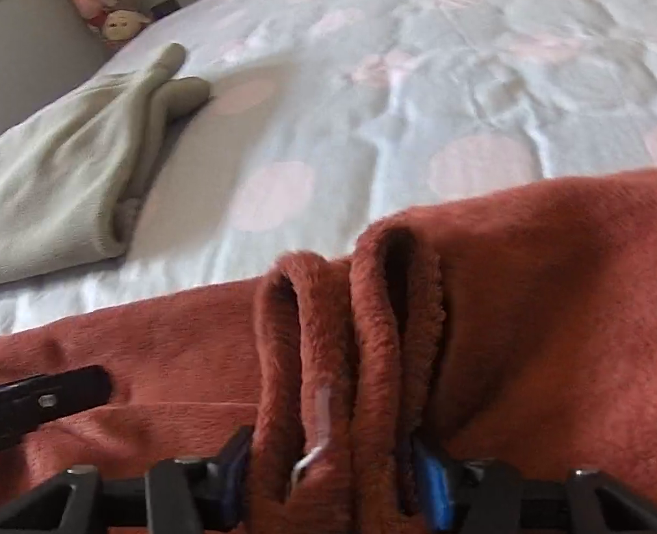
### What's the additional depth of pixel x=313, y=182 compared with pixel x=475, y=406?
Roughly 217mm.

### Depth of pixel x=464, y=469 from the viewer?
Roughly 91mm.

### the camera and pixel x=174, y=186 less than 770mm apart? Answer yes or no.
Yes.

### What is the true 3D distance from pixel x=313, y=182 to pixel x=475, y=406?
Roughly 245mm.

